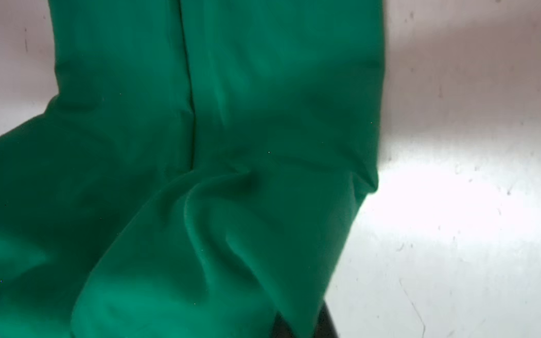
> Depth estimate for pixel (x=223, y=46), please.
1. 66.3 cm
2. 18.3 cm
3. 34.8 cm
2.
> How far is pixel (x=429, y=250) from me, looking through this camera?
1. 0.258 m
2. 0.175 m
2.
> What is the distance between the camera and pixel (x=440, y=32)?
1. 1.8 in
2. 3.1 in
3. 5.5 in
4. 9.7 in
3.
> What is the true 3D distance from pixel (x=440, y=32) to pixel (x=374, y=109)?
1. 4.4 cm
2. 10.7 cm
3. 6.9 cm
1.
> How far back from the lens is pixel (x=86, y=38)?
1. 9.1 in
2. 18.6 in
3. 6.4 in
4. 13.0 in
1.
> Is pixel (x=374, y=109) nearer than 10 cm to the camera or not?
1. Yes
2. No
2.
